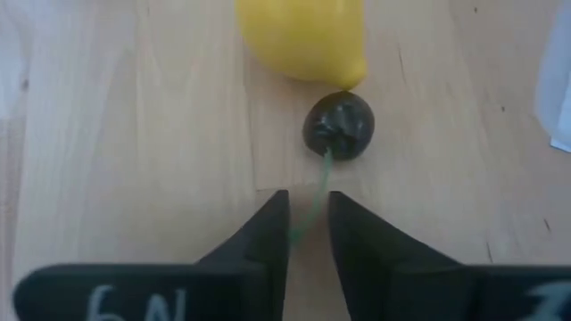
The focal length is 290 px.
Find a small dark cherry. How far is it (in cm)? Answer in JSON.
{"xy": [338, 126], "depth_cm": 9.9}
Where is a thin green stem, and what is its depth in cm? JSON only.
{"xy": [323, 183], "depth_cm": 10.7}
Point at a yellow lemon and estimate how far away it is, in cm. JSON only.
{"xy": [302, 35], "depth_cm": 8.9}
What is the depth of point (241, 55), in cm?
11.9
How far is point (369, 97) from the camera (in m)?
0.11
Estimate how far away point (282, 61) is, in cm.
9.8
